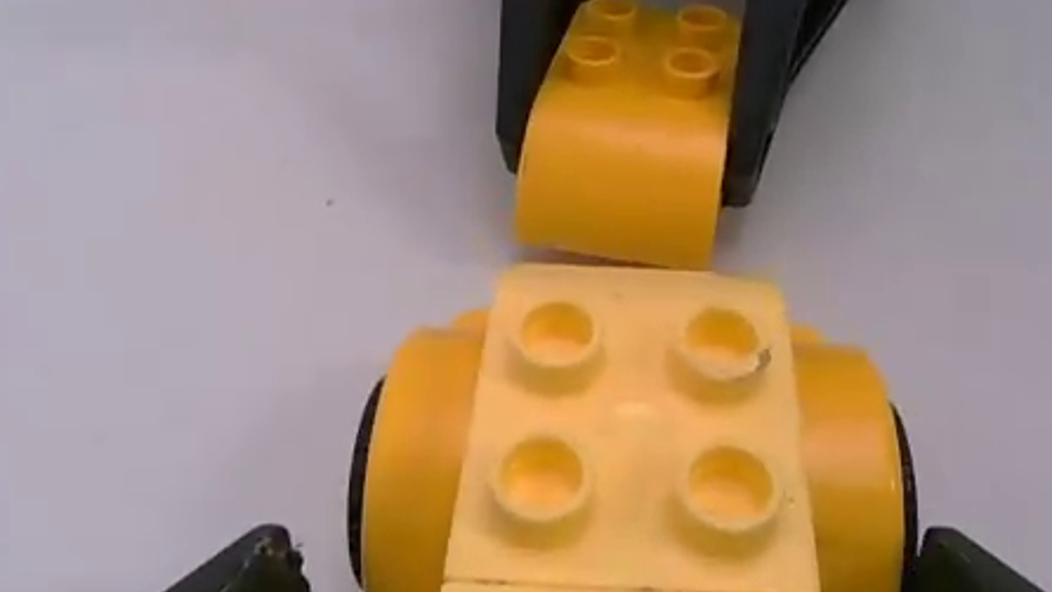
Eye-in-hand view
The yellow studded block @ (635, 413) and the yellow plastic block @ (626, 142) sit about 7 cm from each other.
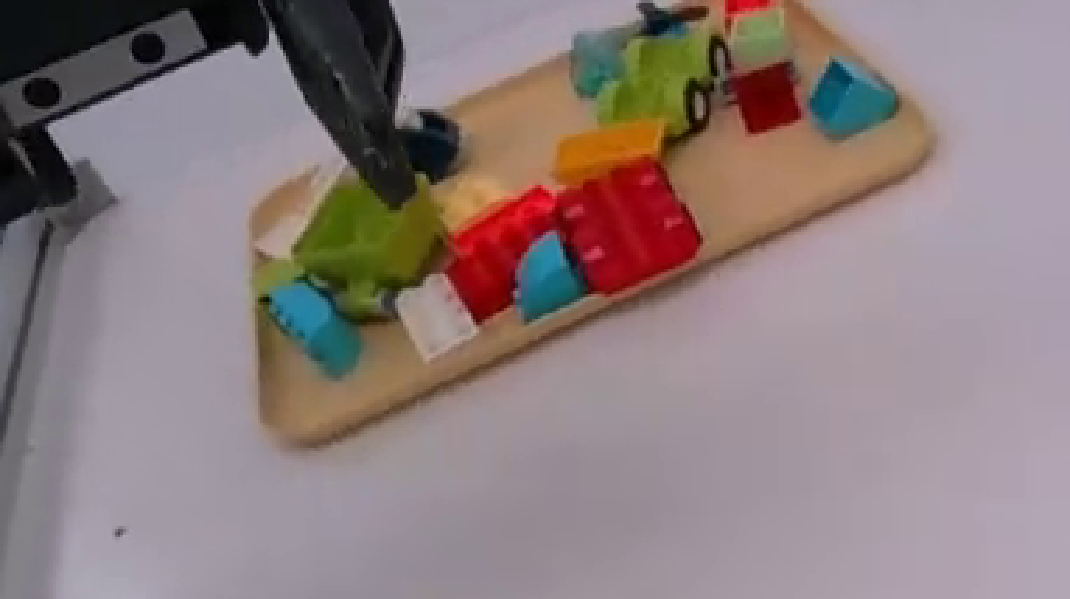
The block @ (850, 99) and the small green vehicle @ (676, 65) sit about 12 cm from each other.
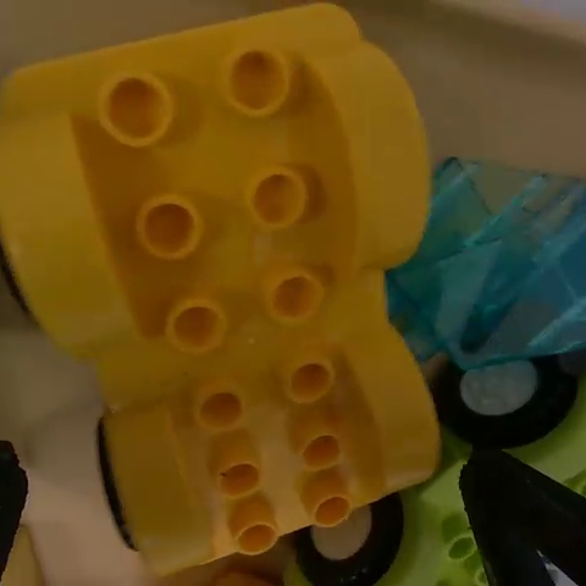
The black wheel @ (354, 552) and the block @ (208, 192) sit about 9 cm from each other.
